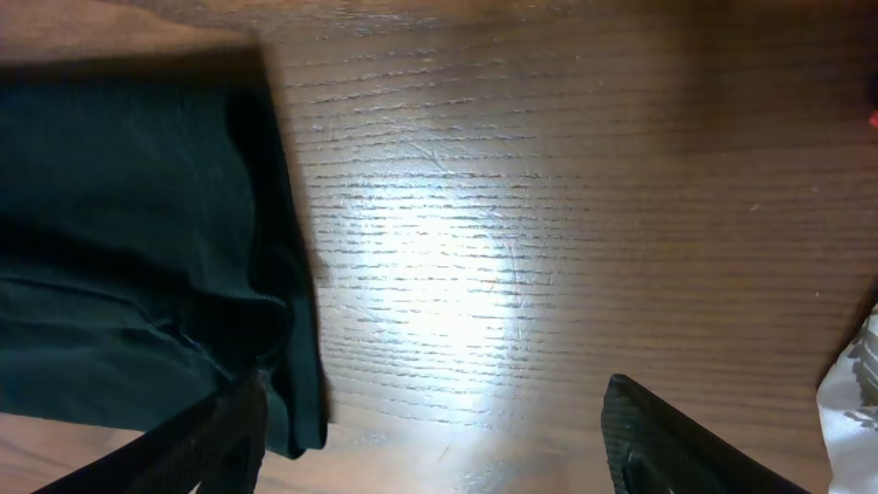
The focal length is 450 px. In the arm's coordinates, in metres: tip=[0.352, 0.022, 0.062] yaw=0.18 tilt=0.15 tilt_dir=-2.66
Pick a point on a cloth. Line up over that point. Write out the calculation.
Cloth: at (848, 386)
Where the gripper would land: (465, 248)
Offset right in the image ≈ 0.133 m
Offset up in the image ≈ -0.035 m
Image right, in the arm's axes = (cos(yaw), sin(yaw)) = (cos(0.18), sin(0.18)) = (0.984, 0.179)
Image up, in the arm's axes = (-sin(yaw), cos(yaw)) = (-0.179, 0.984)
Move = offset right × image right + offset up × image up = 0.133 × (0.984, 0.179) + (-0.035) × (-0.179, 0.984) = (0.137, -0.011) m
Goal = tip + move = (0.352, 0.022) + (0.137, -0.011) = (0.489, 0.011) m
Distance to move = √(0.137² + (-0.011)²) = 0.137 m
Lined up already (within 0.02 m)? 0.137 ≥ 0.02, so no
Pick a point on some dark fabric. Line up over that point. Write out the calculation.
Dark fabric: at (157, 292)
Where the gripper would land: (465, 248)
Offset right in the image ≈ -0.115 m
Offset up in the image ≈ -0.020 m
Image right, in the arm's axes = (cos(yaw), sin(yaw)) = (cos(0.18), sin(0.18)) = (0.984, 0.179)
Image up, in the arm's axes = (-sin(yaw), cos(yaw)) = (-0.179, 0.984)
Move = offset right × image right + offset up × image up = -0.115 × (0.984, 0.179) + (-0.020) × (-0.179, 0.984) = (-0.110, -0.040) m
Goal = tip + move = (0.352, 0.022) + (-0.110, -0.040) = (0.242, -0.018) m
Distance to move = √((-0.110)² + (-0.040)²) = 0.117 m
Lined up already (within 0.02 m)? 0.117 ≥ 0.02, so no
